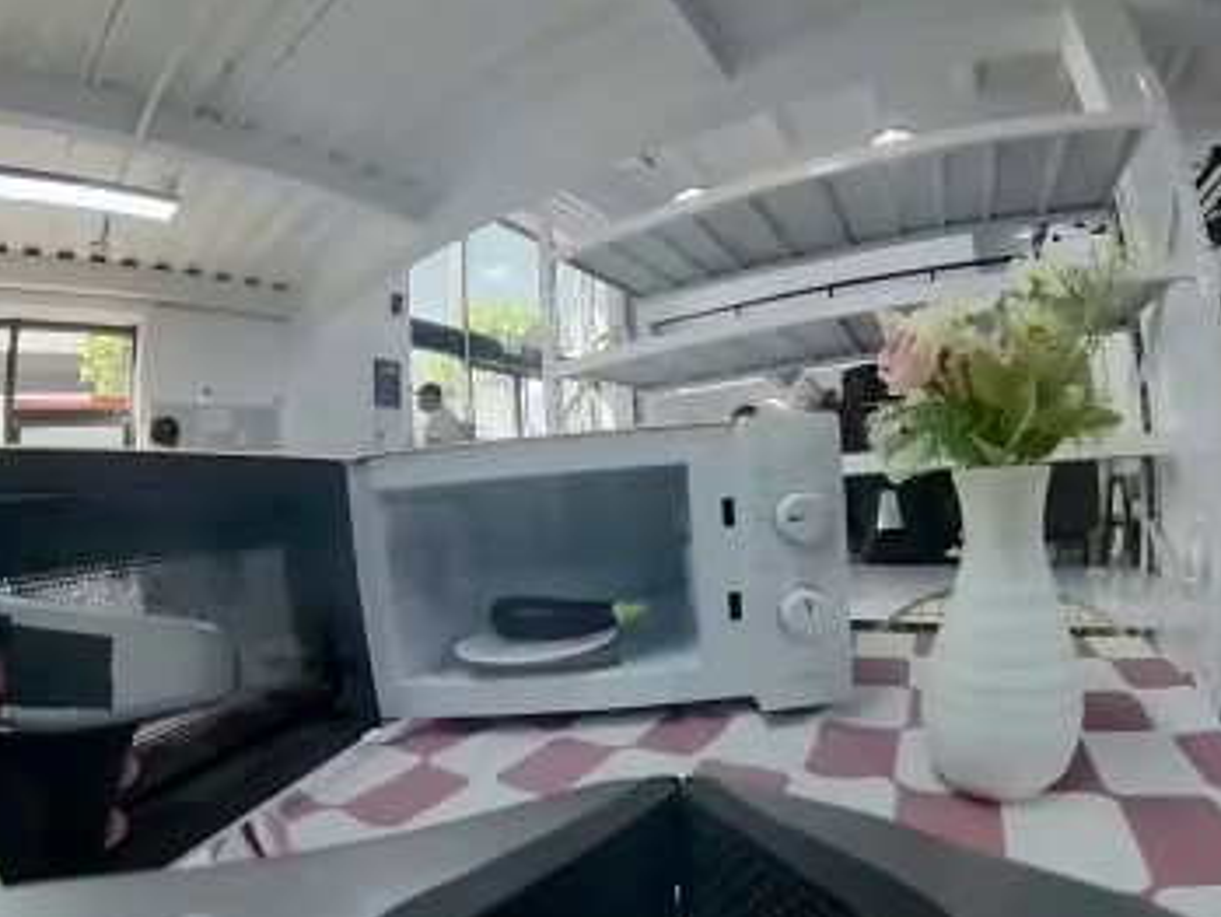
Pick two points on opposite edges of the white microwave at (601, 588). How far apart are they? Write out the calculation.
Actual span ~ 23.1 cm
Edges: (593, 434), (608, 707)
Span in pixels = sqrt((608 - 593)**2 + (707 - 434)**2) = 273 px
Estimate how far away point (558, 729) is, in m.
0.440
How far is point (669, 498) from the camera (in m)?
0.481
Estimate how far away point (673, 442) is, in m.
0.425
